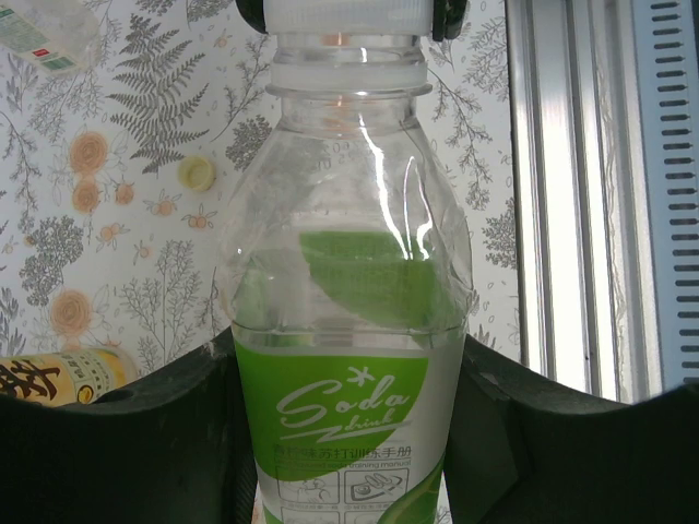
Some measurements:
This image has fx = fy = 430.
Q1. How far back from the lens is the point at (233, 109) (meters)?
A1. 0.371 m

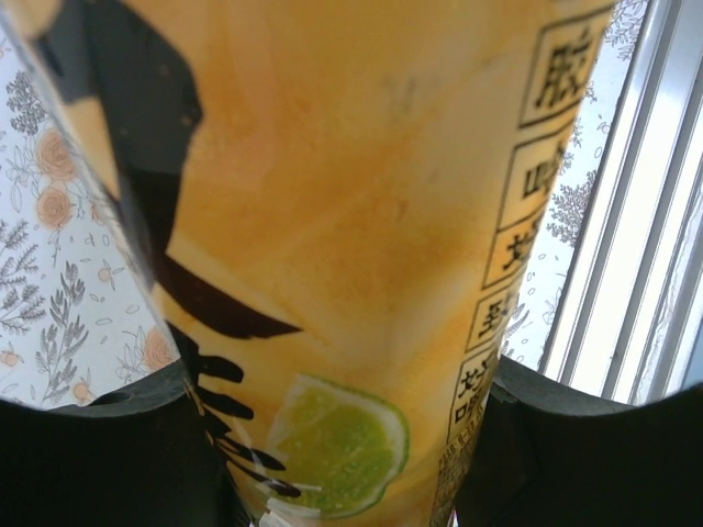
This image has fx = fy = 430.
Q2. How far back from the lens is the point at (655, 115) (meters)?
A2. 0.289 m

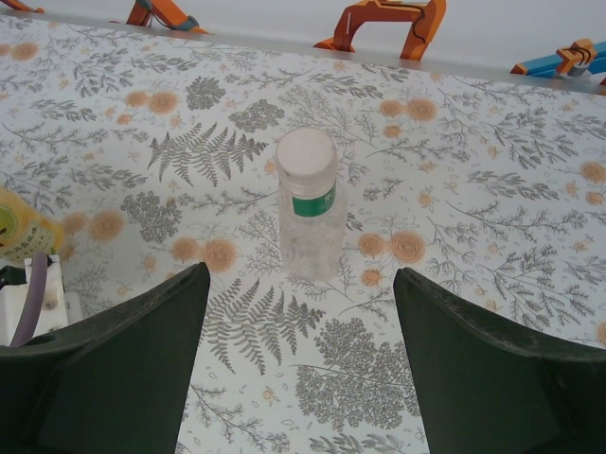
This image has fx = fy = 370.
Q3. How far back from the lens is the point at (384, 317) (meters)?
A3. 0.394 m

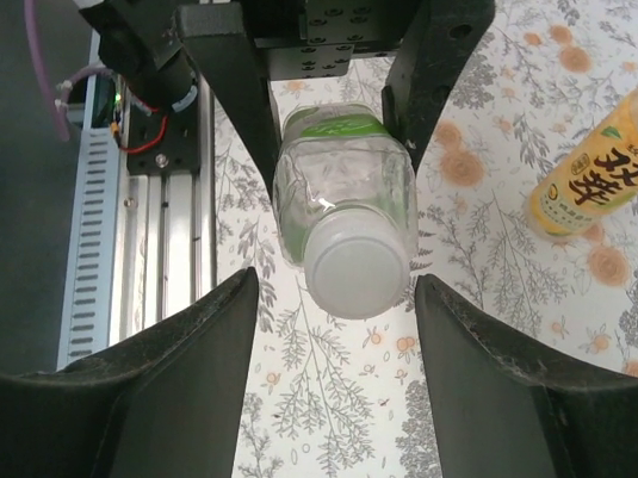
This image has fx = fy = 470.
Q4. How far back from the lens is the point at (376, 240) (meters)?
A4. 0.136 m

